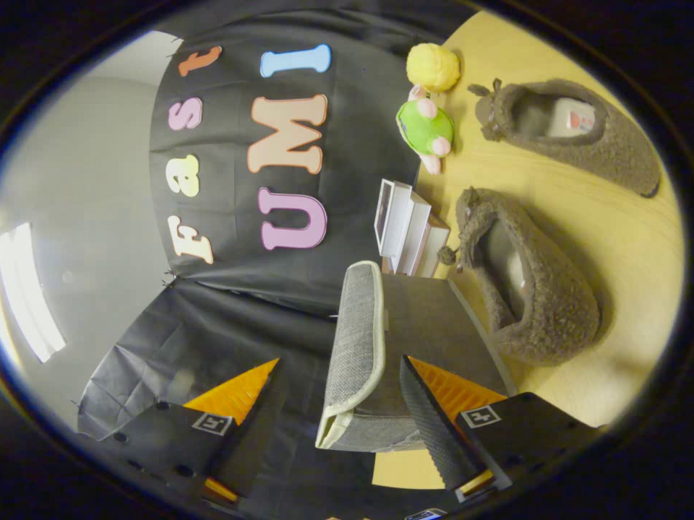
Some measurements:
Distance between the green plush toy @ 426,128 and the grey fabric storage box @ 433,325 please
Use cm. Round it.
Looks like 40 centimetres.
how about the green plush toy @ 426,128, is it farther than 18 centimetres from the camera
Yep.
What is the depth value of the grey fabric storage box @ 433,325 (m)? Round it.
Close to 0.24 metres.
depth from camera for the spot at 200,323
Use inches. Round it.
Its depth is about 39 inches.
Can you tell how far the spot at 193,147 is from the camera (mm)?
Its depth is about 832 millimetres.
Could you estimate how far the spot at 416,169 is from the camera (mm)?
Maybe 838 millimetres.
